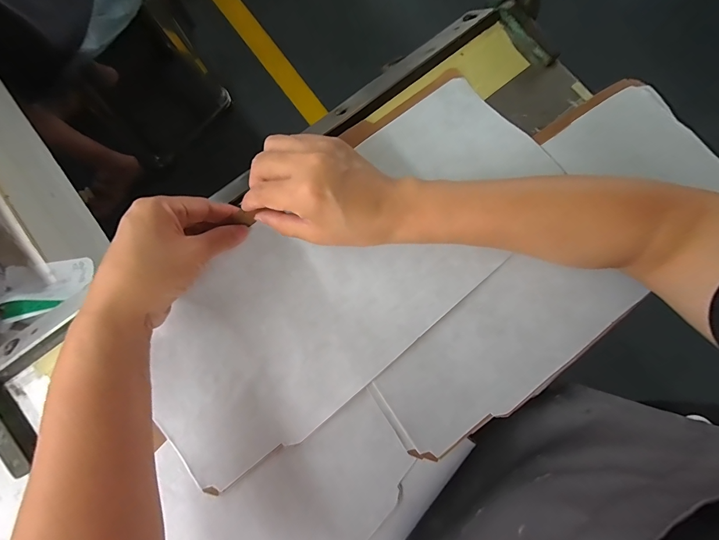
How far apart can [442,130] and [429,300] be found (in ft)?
0.593

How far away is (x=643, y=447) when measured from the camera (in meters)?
0.210

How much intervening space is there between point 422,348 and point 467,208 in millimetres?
127

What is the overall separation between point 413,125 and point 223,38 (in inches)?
49.64

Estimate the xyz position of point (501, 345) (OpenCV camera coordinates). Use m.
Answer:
(0.128, 0.069, 0.300)

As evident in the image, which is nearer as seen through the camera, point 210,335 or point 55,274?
point 210,335

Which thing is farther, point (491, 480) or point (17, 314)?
point (17, 314)

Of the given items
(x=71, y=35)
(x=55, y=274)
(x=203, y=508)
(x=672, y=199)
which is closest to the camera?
(x=672, y=199)

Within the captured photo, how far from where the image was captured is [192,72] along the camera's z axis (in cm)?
105.7

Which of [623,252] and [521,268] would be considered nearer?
[623,252]

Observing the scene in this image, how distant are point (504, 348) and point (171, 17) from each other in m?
1.119

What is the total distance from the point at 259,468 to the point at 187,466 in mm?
59

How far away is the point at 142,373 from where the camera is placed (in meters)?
0.208

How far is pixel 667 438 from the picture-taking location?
0.681ft

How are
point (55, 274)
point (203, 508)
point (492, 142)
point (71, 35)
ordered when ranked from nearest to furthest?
1. point (203, 508)
2. point (492, 142)
3. point (55, 274)
4. point (71, 35)

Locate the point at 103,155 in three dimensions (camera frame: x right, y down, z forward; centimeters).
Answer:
(-78.1, -35.0, 101.0)

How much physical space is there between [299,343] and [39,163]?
57.6 cm

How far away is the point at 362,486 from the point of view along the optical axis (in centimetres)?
27.8

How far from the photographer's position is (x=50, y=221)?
0.460m

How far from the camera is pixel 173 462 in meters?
0.273

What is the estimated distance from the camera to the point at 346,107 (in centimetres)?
34.4

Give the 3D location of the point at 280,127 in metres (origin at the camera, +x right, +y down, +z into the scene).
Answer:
(-0.291, -0.521, 1.214)

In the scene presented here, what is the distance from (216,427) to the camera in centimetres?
28.0
